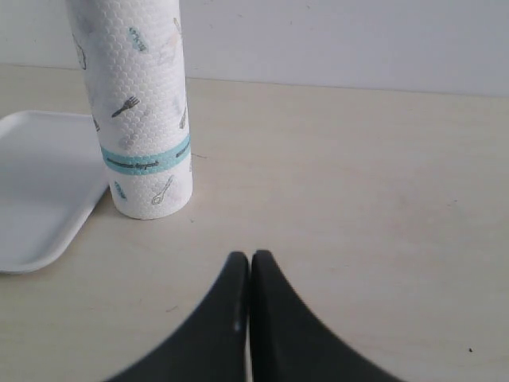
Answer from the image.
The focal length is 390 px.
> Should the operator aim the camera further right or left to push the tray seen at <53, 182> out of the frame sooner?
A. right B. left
A
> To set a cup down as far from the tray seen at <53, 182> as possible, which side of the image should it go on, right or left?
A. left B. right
B
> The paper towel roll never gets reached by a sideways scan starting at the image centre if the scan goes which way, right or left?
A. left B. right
B
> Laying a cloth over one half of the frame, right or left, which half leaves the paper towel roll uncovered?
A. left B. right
B
